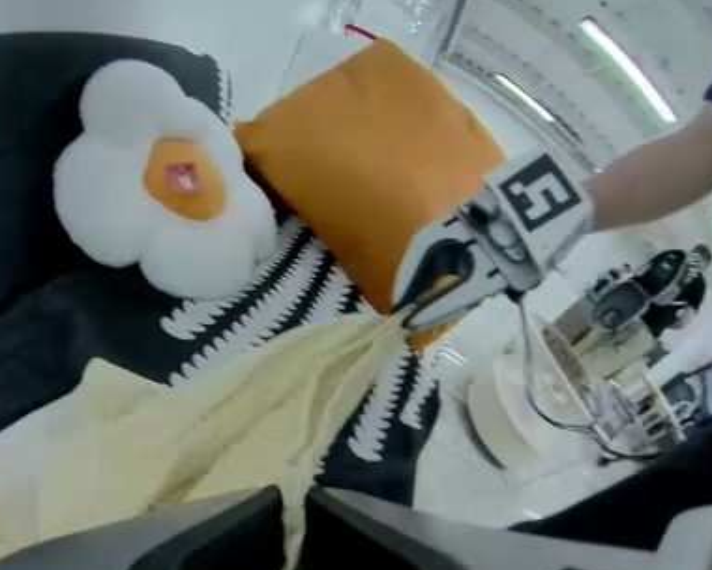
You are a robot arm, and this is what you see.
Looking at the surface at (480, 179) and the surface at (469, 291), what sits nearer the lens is the surface at (469, 291).
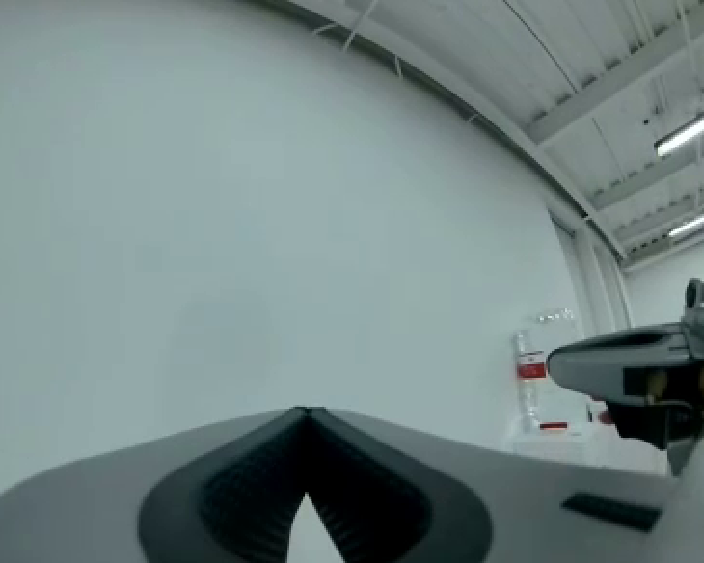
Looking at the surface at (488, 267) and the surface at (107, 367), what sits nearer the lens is the surface at (107, 367).
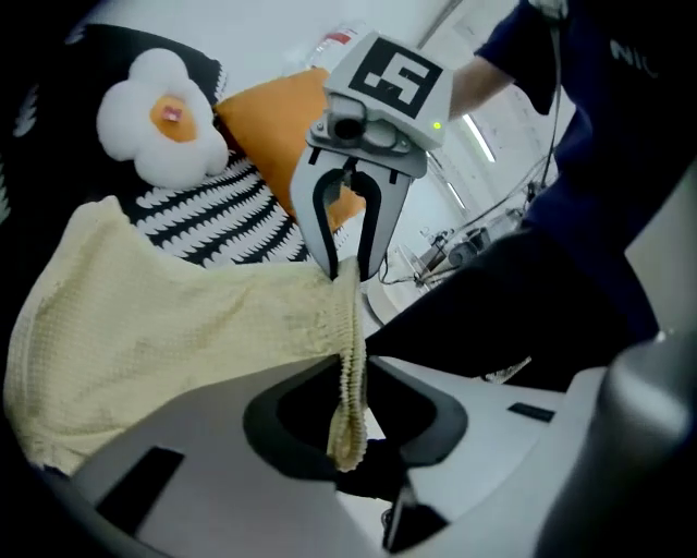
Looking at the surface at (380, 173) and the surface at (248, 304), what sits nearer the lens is the surface at (380, 173).
